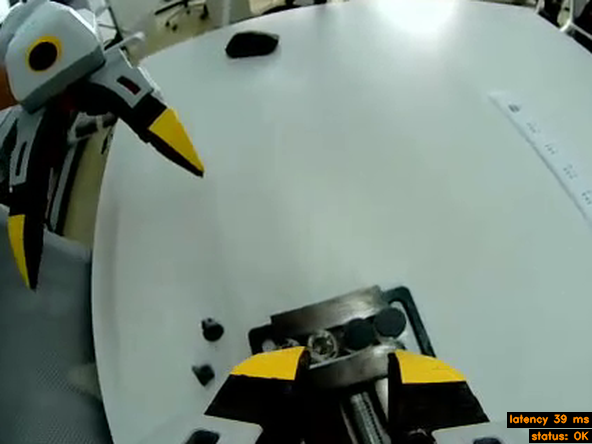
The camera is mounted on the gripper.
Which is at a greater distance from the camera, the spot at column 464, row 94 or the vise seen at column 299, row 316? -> the spot at column 464, row 94
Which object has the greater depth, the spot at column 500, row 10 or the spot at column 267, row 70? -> the spot at column 500, row 10
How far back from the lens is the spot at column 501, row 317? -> about 203 mm
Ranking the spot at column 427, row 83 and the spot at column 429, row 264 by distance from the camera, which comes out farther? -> the spot at column 427, row 83
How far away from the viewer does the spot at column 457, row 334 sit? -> about 206 mm
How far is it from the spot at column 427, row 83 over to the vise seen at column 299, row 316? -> about 369 mm
